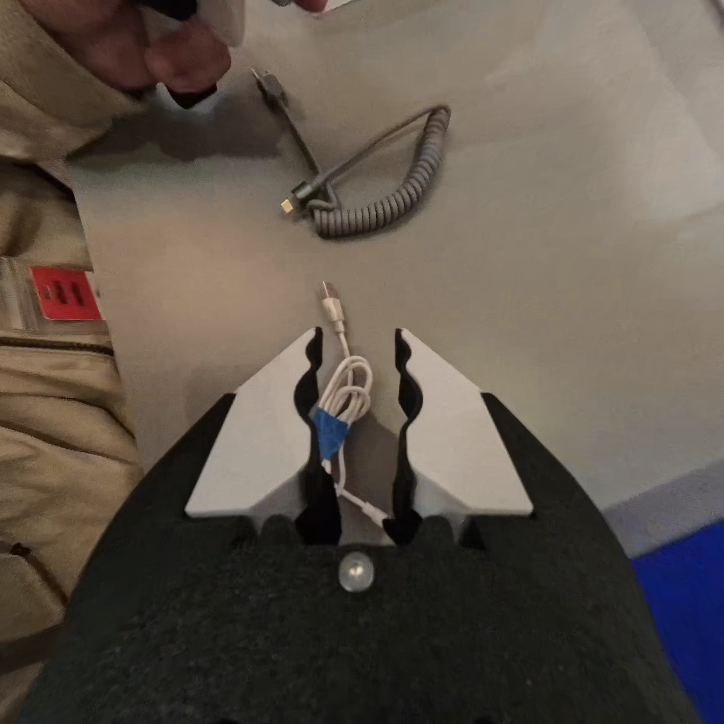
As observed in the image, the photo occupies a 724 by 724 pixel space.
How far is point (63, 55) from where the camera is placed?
0.552 feet

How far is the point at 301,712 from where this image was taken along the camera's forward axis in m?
0.037

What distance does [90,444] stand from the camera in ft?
0.700

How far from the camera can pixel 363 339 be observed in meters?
0.211

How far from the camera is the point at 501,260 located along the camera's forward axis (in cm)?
21.8

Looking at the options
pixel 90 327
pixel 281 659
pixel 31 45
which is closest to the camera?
pixel 281 659

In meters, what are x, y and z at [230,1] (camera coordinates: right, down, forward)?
(-0.059, -0.162, 0.136)

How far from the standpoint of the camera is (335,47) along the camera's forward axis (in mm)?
245

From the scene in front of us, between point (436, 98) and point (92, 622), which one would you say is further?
point (436, 98)

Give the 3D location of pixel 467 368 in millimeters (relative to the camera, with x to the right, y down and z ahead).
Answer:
(71, 5, 207)

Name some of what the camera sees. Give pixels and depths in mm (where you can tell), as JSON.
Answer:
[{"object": "grey table", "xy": [548, 235], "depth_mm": 220}, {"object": "coiled grey cable", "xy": [411, 184]}]

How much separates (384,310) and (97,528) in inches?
9.84

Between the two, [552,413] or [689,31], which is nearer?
[552,413]

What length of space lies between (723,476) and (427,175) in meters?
0.276

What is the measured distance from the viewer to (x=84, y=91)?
0.188 m

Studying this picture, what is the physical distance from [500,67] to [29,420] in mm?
430

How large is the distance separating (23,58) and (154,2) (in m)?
0.096

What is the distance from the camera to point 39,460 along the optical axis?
19.5 cm
